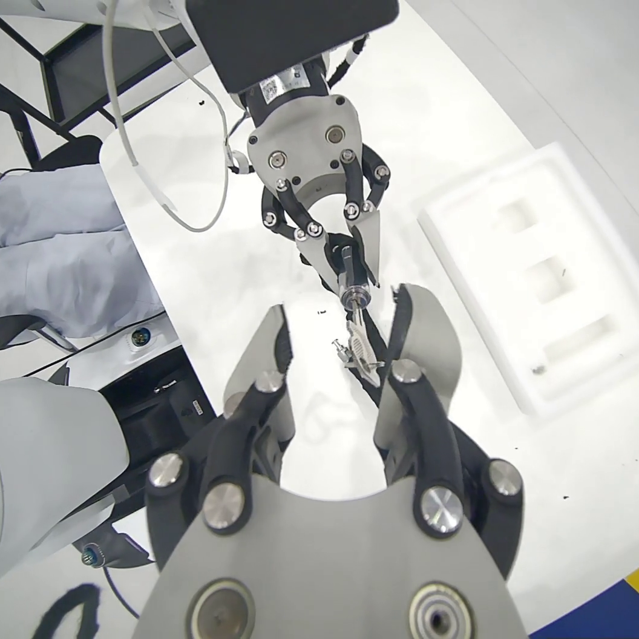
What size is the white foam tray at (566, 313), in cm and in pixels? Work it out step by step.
True size ~ 31.3 cm
Opposite edges: (489, 172), (606, 388)
Size in the image = sqrt((606 - 489)**2 + (388 - 172)**2) = 246 px
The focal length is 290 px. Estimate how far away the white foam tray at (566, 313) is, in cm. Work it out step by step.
Depth = focal length * true size / size in the image = 290 * 31.3 / 246 = 36.9 cm
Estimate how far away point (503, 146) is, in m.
0.42
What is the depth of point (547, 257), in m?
0.36
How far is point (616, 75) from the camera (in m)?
1.00
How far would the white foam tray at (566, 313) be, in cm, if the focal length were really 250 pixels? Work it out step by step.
Depth = focal length * true size / size in the image = 250 * 31.3 / 246 = 31.8 cm
